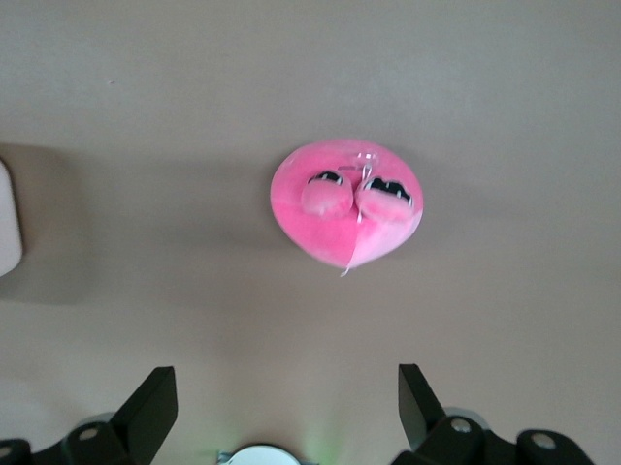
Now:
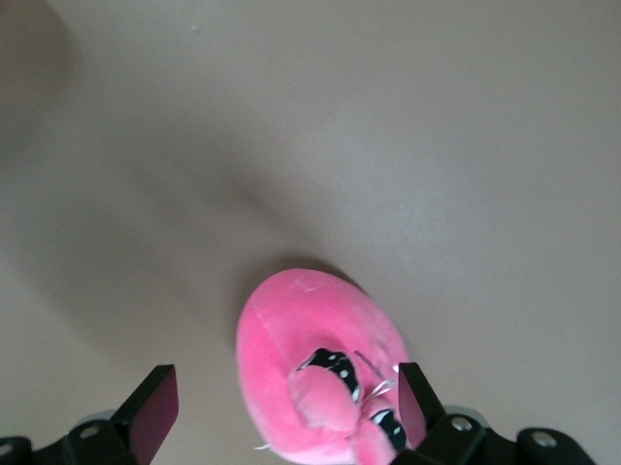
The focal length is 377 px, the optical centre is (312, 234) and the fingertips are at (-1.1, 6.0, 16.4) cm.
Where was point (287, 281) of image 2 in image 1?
[279, 170]
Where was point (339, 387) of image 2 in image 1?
[324, 184]
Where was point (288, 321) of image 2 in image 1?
[288, 186]
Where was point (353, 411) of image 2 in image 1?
[342, 189]
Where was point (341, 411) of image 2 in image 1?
[330, 192]
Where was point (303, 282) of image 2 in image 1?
[286, 162]
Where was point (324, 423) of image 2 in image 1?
[326, 206]
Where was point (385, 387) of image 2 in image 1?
[368, 170]
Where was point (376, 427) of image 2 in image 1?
[369, 190]
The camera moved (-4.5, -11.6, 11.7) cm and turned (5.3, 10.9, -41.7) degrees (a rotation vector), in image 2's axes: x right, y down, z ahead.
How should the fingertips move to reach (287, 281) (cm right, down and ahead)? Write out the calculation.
In image 1: (279, 170)
Lens distortion: small
With the camera's turn undone = (279, 170) rotated by (-5.3, -10.9, 41.7) degrees = (252, 171)
Parallax in y = 171 - 281 = -110 px
Pixels from centre = 171 - 234 = -63 px
Depth = (focal length * move down - pixels from centre * move ahead) / parallax = (377 * (-11.6) - (-63) * 11.7) / (-110) = (-4373.2 - (-737.1)) / (-110) = -3636.1 / (-110) = 33.1 cm
Right of the camera = (x - centre x) * depth / focal length = (287 - 312) * 33.1 / 377 = -2.2 cm
Down from the camera = (y - centre y) * depth / focal length = (281 - 234) * 33.1 / 377 = 4.1 cm
From the fingertips = (right, down, depth) - fingertips = (-2.2, 4.1, 33.1) - (-1.1, 6.0, 16.4) = (-1.1, -1.9, 16.7) cm
If I closed now, would that point be between the fingertips? no
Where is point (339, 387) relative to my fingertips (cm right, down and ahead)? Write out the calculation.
In image 1: (324, 184)
Lens distortion: small
With the camera's turn undone = (324, 184) rotated by (-5.3, -10.9, 41.7) degrees = (276, 212)
Parallax in y = 212 - 387 = -175 px
Pixels from centre = 212 - 234 = -22 px
Depth = (focal length * move down - pixels from centre * move ahead) / parallax = (377 * (-11.6) - (-22) * 11.7) / (-175) = (-4373.2 - (-257.4)) / (-175) = -4115.8 / (-175) = 23.5 cm
Right of the camera ~ 1.6 cm
Down from the camera ~ 9.7 cm
From the fingertips = (right, down, depth) - fingertips = (1.6, 9.7, 23.5) - (-1.1, 6.0, 16.4) = (2.7, 3.7, 7.1) cm
If I closed now, would that point be between the fingertips? no
